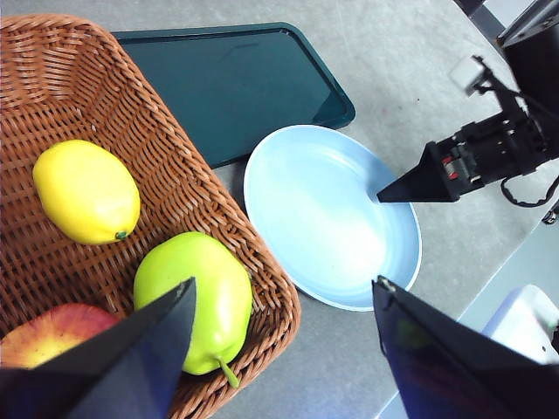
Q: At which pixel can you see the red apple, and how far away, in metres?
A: (48,335), 0.190m
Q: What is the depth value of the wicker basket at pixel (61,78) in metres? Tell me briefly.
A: Approximately 0.320m.
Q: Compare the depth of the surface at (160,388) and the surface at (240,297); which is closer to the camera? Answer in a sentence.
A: The surface at (160,388) is in front.
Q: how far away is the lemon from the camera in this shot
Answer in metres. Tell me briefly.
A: 0.245m or so.
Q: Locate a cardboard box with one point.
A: I can't see the cardboard box here.
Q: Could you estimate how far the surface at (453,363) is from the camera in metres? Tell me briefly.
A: Roughly 0.066m from the viewpoint.
